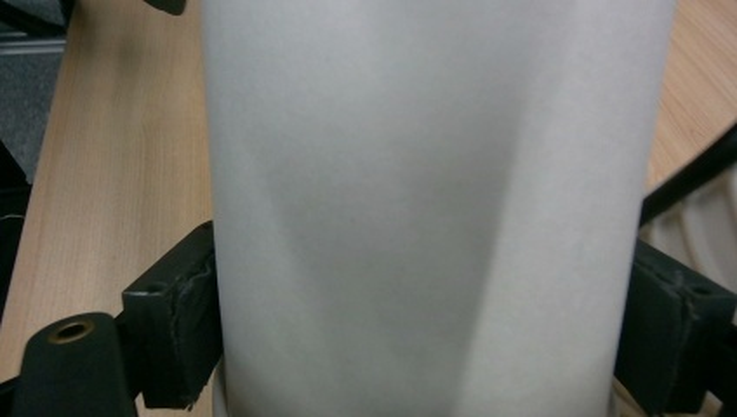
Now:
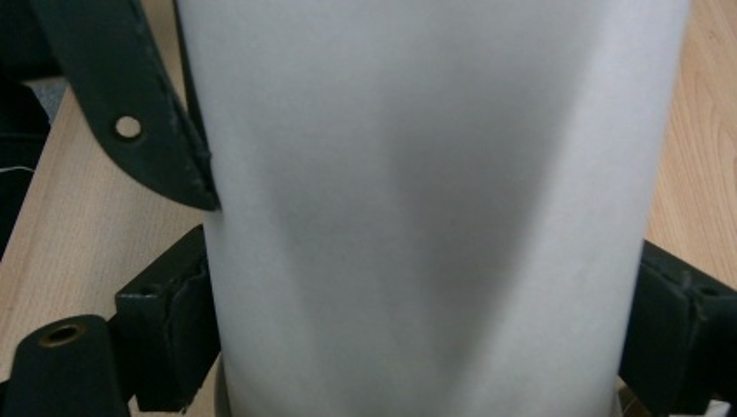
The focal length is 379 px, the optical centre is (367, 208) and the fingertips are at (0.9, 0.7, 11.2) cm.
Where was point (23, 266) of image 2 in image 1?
[35, 261]
